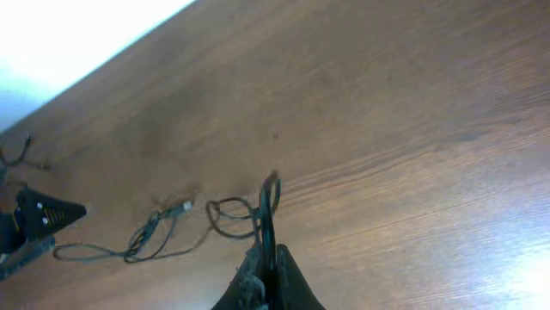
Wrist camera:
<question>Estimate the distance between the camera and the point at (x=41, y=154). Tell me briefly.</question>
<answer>The point at (x=41, y=154) sits about 65.0 cm away.</answer>
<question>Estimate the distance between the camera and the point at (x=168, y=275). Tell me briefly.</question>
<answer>The point at (x=168, y=275) sits about 50.1 cm away.</answer>
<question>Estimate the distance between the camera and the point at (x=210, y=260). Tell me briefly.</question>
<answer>The point at (x=210, y=260) sits about 47.4 cm away.</answer>
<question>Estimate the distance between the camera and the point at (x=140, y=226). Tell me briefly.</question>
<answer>The point at (x=140, y=226) sits about 53.1 cm away.</answer>
